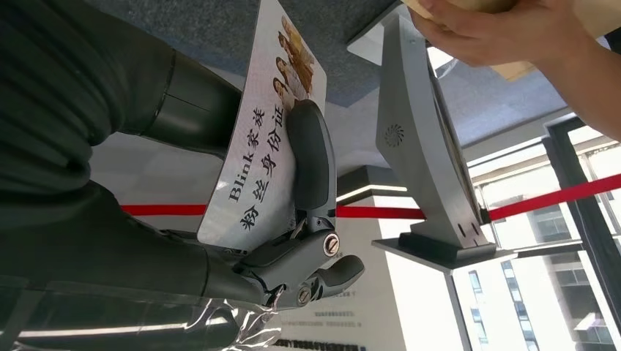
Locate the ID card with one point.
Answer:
[257,146]

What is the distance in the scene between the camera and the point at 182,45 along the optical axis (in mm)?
1337
